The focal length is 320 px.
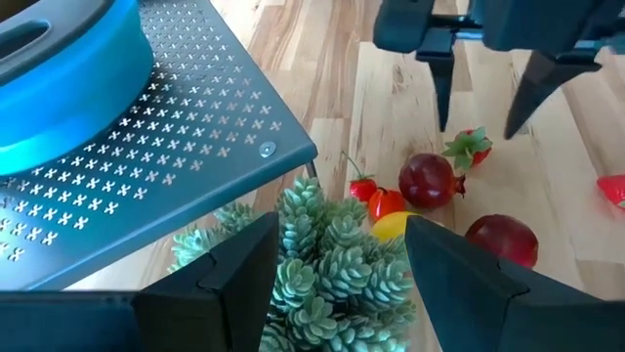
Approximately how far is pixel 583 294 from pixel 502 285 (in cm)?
1.4

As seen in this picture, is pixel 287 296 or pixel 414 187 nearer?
pixel 287 296

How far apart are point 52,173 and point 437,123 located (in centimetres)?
34.6

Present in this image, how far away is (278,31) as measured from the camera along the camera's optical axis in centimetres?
51.3

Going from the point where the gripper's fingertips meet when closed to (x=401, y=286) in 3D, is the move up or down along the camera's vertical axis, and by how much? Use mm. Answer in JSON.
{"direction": "down", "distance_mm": 27}

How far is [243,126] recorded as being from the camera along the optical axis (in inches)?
7.47

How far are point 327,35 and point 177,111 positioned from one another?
347 millimetres

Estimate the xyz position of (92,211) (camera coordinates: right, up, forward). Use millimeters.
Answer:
(-121, -18, 171)

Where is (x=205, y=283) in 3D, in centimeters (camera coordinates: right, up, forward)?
(-2.1, -2.0, 6.1)

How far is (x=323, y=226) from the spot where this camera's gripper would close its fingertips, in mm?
60

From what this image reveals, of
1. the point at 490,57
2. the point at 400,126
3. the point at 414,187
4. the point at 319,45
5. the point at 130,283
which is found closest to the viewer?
the point at 414,187

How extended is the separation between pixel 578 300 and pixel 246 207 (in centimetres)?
15.4

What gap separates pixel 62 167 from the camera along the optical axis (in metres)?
0.194

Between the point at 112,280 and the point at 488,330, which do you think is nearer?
the point at 488,330

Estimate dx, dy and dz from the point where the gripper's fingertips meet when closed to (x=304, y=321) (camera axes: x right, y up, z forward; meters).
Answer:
(-0.014, -0.037, 0.015)

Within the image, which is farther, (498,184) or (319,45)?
(319,45)

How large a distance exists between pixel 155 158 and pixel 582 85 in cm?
44.5

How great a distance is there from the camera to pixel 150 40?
268mm

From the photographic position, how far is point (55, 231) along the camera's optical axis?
16.7 centimetres

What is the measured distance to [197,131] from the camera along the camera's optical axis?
194 millimetres

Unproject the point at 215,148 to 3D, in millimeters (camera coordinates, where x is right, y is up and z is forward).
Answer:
(-58, 18, 184)

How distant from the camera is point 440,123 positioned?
312 mm

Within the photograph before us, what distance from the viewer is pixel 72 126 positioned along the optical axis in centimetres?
17.3

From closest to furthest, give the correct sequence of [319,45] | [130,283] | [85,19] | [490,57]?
[85,19]
[130,283]
[490,57]
[319,45]

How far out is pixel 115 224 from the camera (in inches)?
6.45

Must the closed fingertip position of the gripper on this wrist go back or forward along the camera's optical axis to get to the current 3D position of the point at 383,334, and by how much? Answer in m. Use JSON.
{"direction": "forward", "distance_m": 0.021}

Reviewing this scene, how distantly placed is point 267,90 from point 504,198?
0.238m
